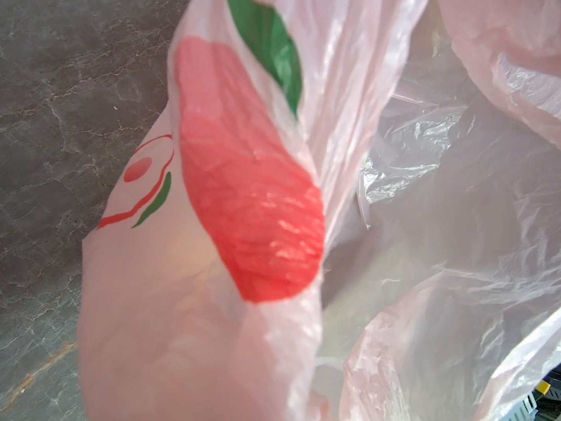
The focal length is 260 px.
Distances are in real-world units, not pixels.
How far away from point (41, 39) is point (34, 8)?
27mm

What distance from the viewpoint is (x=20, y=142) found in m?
0.206

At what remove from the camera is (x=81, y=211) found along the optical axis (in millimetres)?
215

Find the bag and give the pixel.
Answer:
(176, 304)

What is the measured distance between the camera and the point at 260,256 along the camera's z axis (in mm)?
48

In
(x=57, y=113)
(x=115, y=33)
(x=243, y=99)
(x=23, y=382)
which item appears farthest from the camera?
(x=115, y=33)

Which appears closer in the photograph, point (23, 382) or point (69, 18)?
point (23, 382)

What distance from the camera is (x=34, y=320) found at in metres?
0.196

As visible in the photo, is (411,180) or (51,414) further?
(411,180)

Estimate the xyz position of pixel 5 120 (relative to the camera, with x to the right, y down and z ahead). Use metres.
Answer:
(-0.228, -0.070, 0.204)

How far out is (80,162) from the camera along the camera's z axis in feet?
0.719

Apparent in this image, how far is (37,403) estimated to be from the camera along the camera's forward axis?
19.1cm

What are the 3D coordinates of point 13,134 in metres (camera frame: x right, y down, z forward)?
(-0.222, -0.059, 0.205)

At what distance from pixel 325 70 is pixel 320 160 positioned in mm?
16

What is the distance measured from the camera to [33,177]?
0.677 feet

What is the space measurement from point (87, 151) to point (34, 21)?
0.116 metres

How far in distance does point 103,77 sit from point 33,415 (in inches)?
10.48

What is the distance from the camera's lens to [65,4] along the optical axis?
0.229 metres
